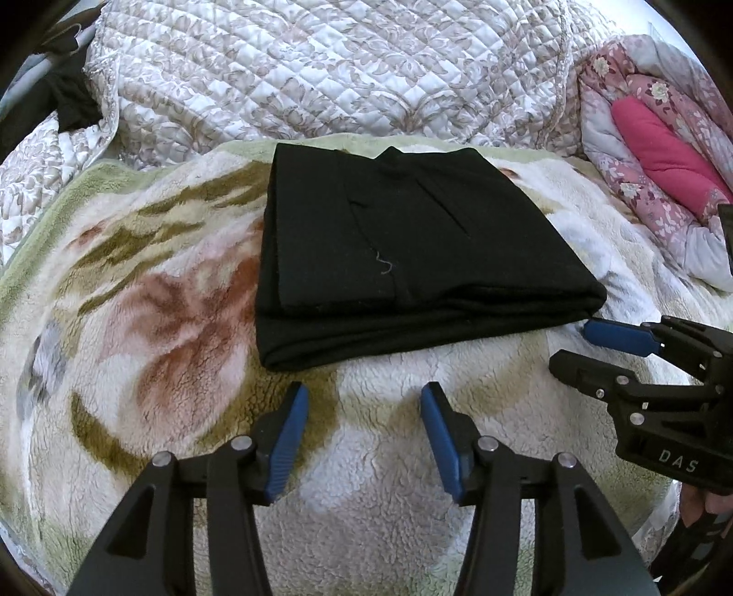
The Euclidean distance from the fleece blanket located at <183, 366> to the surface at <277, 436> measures 0.094 m.
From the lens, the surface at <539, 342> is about 0.140 m away.
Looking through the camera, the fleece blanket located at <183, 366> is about 0.136 m away.
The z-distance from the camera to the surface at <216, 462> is 0.064 m.
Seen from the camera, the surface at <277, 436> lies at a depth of 0.081 m.
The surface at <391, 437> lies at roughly 0.111 m from the camera.
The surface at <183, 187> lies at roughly 0.212 m from the camera.
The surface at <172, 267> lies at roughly 0.177 m from the camera.
